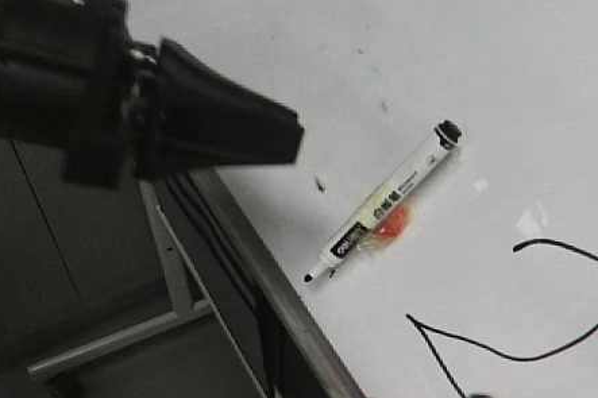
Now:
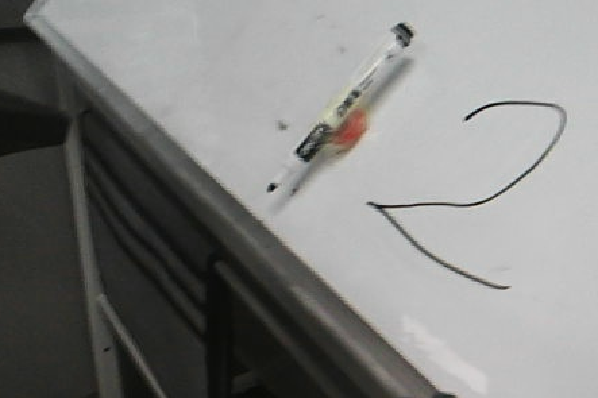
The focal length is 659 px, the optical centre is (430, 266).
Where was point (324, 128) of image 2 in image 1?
[362, 229]
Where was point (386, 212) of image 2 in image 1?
[425, 333]
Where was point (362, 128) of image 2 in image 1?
[403, 224]
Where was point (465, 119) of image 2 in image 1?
[514, 248]
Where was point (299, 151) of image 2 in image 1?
[335, 249]
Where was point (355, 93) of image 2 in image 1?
[394, 196]
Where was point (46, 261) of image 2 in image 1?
hidden
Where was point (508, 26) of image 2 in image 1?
[571, 139]
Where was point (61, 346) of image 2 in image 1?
[126, 243]
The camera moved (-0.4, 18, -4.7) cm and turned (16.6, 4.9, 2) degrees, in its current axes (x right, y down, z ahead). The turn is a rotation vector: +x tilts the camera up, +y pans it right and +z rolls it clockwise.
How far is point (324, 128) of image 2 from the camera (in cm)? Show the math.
Match in image 1: (362, 229)
Lens distortion: small
Without the rotation = (362, 229) rotated by (-16.6, -4.9, -2) degrees = (303, 427)
Disparity in y = 427 − 128 = 299 px
Pixels from centre = 427 − 266 = 161 px
Depth = (focal length × move down − pixels from centre × move ahead) ÷ disparity = (659 × 18 − 161 × (-4.7)) ÷ 299 = (11862 − (-756.7)) ÷ 299 = 12618.7 ÷ 299 = 42.2 cm
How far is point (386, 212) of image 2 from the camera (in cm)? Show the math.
Match in image 1: (425, 333)
Lens distortion: small
Without the rotation = (425, 333) rotated by (-16.6, -4.9, -2) degrees = (372, 540)
Disparity in y = 540 − 212 = 328 px
Pixels from centre = 540 − 266 = 274 px
Depth = (focal length × move down − pixels from centre × move ahead) ÷ disparity = (659 × 18 − 274 × (-4.7)) ÷ 328 = (11862 − (-1287.8)) ÷ 328 = 13149.8 ÷ 328 = 40.1 cm
